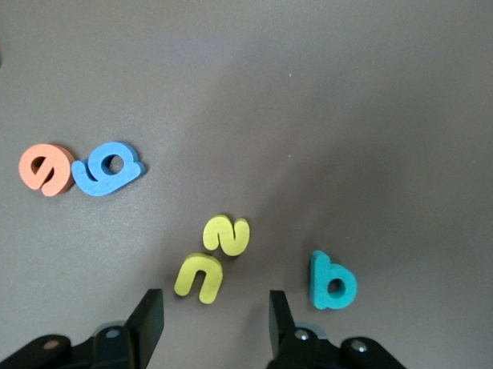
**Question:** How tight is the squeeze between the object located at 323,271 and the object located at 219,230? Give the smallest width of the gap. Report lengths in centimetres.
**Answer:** 4

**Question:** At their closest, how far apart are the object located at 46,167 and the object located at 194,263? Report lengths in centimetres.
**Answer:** 7

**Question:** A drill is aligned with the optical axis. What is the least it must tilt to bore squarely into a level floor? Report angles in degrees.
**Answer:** 6

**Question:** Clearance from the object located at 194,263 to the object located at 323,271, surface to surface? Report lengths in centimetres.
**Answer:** 5

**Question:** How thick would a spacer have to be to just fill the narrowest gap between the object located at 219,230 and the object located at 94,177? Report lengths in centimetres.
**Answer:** 4

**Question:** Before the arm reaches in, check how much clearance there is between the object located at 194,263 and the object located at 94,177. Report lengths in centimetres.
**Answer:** 5

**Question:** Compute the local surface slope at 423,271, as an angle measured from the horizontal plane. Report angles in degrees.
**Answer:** 0

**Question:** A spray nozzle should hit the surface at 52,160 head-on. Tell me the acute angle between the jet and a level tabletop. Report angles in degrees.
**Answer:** 89

